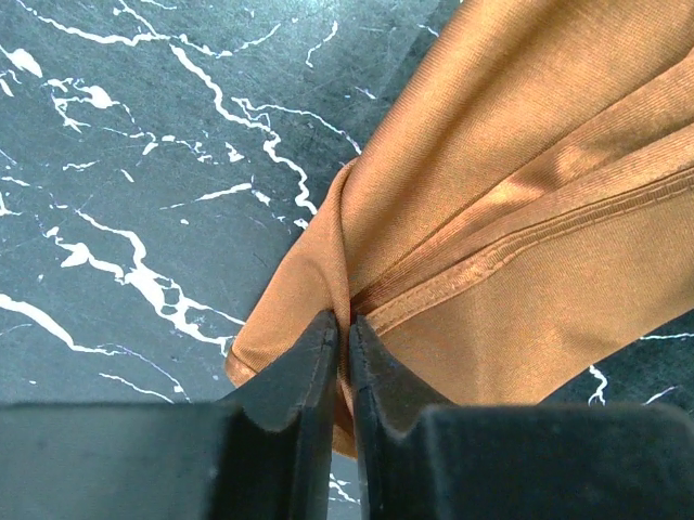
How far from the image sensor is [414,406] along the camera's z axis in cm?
7.6

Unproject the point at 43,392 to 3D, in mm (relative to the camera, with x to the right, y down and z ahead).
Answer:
(-128, 56, 197)

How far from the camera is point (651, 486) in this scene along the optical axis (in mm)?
30

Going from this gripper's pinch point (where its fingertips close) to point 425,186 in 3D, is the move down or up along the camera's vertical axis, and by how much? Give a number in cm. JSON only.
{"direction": "up", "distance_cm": 3.9}

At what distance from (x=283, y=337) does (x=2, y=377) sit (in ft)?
0.426

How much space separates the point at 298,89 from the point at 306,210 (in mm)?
36

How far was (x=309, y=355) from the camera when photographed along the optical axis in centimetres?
10.3

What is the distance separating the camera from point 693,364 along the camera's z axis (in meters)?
0.158

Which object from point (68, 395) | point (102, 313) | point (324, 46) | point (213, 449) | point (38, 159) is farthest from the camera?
point (68, 395)

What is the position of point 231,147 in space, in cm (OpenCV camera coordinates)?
(-3.4, -3.3, 14.0)

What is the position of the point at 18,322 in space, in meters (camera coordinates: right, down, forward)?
(-0.127, 0.024, 0.180)

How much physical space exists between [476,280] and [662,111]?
6.2 cm

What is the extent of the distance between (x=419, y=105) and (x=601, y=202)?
0.055 meters

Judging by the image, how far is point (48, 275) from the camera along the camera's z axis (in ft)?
0.551

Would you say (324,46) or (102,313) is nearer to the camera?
(324,46)

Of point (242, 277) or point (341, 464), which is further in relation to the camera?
point (341, 464)

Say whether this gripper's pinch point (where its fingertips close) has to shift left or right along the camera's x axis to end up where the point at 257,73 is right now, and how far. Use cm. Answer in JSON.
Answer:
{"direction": "left", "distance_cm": 2.3}

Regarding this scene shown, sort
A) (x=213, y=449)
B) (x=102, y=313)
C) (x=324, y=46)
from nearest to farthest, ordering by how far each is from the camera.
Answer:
1. (x=213, y=449)
2. (x=324, y=46)
3. (x=102, y=313)

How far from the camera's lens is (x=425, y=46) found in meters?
0.122

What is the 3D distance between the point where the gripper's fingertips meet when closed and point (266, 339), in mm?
31

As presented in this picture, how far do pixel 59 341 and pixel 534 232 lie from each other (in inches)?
6.99

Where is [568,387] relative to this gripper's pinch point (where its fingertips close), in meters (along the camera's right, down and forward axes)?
(0.082, 0.027, 0.019)

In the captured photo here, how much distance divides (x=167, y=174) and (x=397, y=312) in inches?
3.26

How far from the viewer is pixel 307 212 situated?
0.482 ft

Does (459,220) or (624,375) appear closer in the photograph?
(459,220)

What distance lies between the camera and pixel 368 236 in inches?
5.22

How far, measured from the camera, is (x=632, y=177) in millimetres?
118
